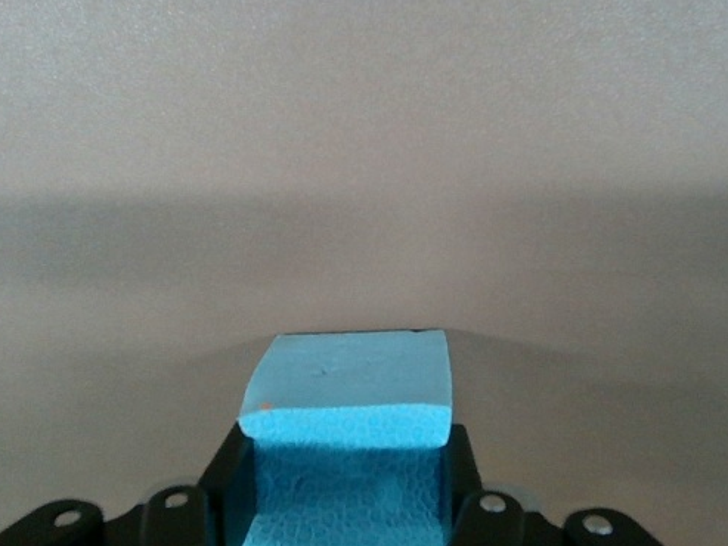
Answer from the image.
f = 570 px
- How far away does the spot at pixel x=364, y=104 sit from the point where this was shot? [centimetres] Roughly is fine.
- 18 cm
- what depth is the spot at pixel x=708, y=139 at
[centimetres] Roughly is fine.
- 18 cm
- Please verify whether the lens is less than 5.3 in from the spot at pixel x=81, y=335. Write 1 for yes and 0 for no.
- 0
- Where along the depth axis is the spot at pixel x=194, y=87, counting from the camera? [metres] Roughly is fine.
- 0.19 m
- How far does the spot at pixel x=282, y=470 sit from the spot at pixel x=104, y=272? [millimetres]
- 103 mm
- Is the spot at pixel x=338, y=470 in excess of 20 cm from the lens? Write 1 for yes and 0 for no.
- 0
